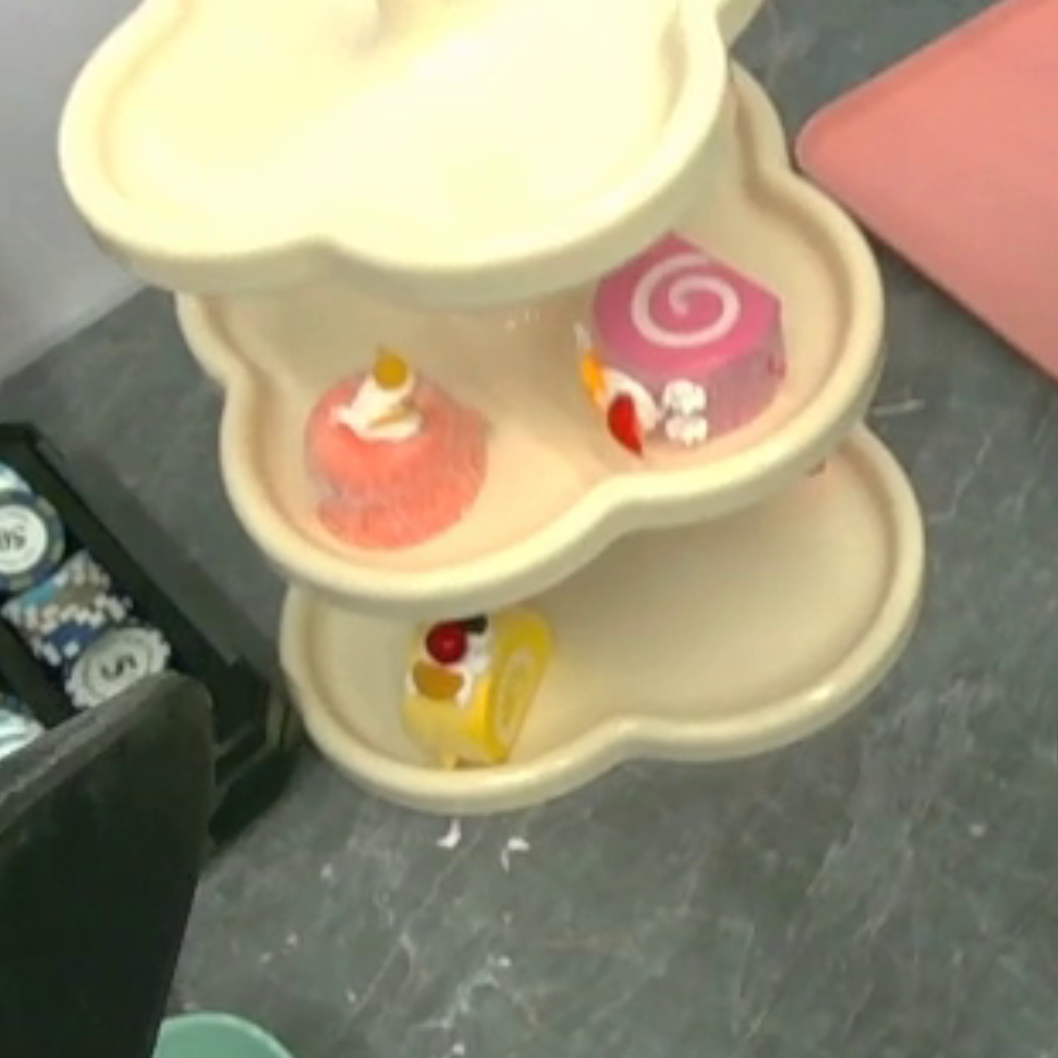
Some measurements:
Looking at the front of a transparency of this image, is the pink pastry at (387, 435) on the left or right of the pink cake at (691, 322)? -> left
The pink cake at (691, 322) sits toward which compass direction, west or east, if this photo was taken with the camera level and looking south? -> west
